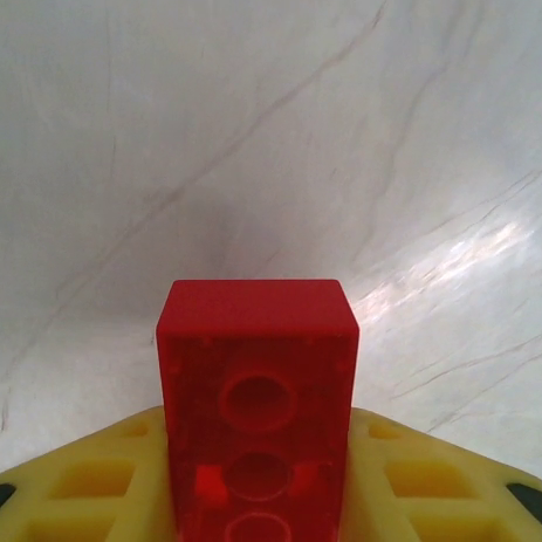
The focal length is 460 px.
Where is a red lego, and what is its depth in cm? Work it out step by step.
Position in the image: (258, 354)
Opposite edges: (165, 410), (349, 410)
Size in the image = 349 - 165 = 184 px
True size ≈ 2.9 cm
Depth = focal length × true size / size in the image = 460 × 2.9 / 184 = 7.2 cm
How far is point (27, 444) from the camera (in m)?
0.13
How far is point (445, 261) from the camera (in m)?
0.12
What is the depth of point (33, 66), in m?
0.10
